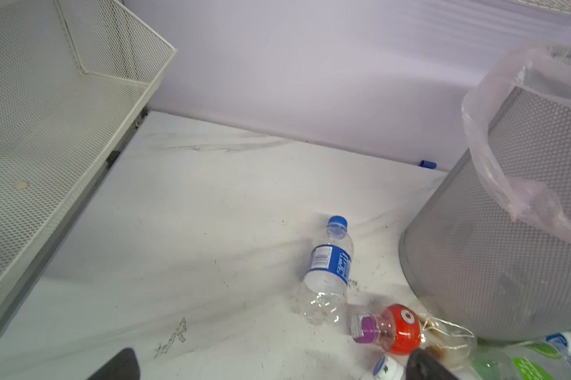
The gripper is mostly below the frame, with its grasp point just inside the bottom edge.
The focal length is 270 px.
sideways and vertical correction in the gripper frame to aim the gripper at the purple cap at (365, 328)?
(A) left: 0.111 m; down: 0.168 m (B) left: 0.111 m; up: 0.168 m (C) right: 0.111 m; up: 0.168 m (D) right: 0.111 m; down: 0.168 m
D
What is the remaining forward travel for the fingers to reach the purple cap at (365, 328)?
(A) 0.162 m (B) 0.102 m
A
